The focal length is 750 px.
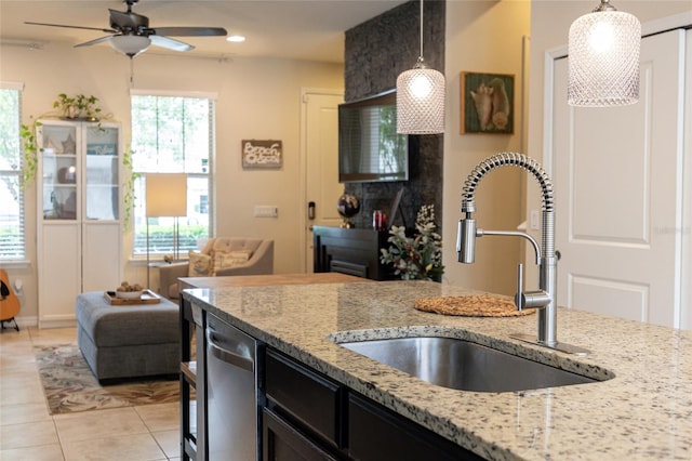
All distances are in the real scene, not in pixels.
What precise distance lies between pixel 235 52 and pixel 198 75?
0.46m

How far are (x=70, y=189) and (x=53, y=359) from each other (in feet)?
6.83

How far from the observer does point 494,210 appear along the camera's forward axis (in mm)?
5660

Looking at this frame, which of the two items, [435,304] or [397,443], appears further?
[435,304]

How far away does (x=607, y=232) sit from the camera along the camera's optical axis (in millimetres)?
3982

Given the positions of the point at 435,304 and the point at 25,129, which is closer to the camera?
the point at 435,304

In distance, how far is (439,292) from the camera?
2658 mm

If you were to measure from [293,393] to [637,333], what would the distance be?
871 mm

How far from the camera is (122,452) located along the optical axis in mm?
3596

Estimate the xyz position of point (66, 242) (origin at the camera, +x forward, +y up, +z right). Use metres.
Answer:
(7.15, -0.12, -2.67)

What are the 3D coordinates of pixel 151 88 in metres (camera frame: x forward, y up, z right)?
(7.71, 1.47, -2.00)

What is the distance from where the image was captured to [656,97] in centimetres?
364

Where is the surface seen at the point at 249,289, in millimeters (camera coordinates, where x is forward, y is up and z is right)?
(2762, -218, -357)

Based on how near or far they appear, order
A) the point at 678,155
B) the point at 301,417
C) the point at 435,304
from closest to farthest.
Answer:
1. the point at 301,417
2. the point at 435,304
3. the point at 678,155

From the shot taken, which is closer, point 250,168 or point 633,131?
point 633,131

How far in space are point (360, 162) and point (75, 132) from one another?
9.28 ft

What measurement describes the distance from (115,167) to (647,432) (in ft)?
22.6

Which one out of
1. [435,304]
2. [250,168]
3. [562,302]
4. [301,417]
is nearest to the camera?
[301,417]

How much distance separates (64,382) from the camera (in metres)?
4.95

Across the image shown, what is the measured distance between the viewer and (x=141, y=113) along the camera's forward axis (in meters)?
7.71

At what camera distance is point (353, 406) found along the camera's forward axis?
1441 mm

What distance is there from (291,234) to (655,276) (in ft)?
16.7

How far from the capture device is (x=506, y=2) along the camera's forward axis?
5.66m
